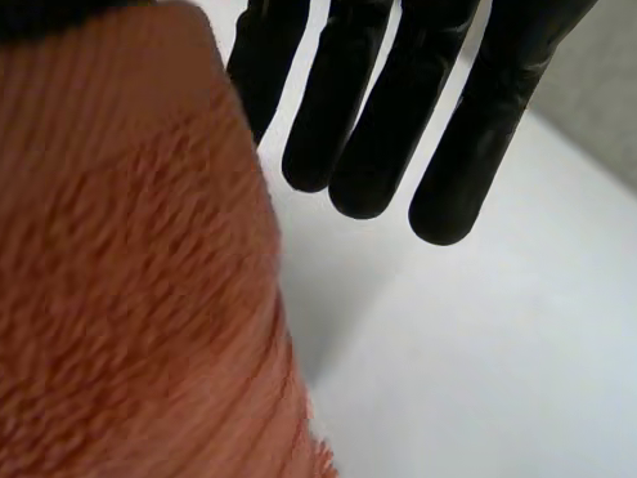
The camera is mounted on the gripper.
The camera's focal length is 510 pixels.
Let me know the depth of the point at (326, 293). approximately 220 millimeters
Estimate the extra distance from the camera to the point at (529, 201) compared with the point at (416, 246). approximately 119 millimeters
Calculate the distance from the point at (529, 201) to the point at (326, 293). approximately 240 millimeters
